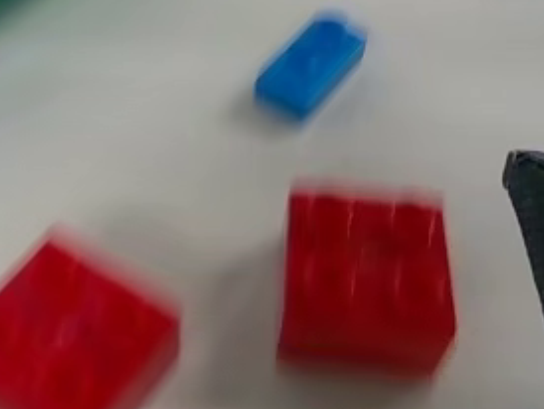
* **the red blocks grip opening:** 31 millimetres
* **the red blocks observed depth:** 147 millimetres
